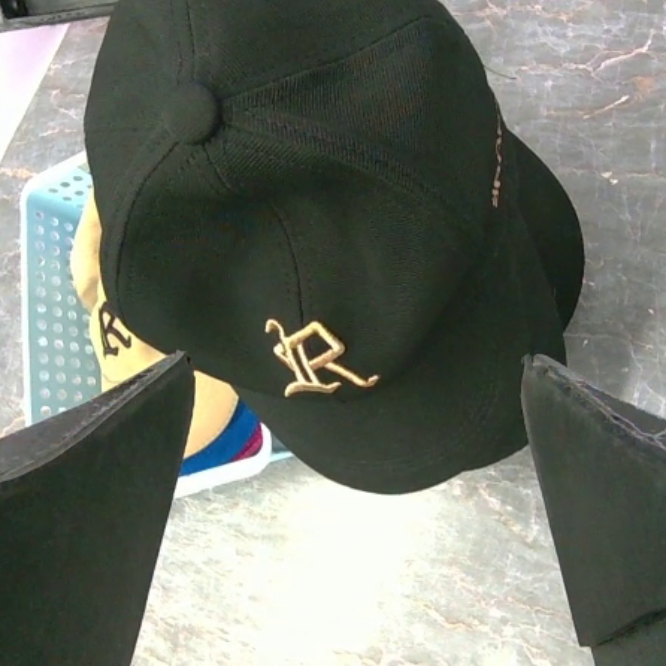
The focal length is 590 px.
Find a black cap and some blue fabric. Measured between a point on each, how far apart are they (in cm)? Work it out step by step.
Black cap: at (330, 224), depth ≈ 19.4 cm
Blue fabric: at (232, 441), depth ≈ 42.5 cm
Gap in the image plane ≈ 15.0 cm
Depth gap = 42.5 − 19.4 = 23.1 cm
Distance = √(gap in the image plane² + depth gap²) = √(15.0² + 23.1²) = 27.5 cm
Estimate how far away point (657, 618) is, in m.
0.083
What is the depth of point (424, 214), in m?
0.191
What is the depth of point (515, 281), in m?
0.256
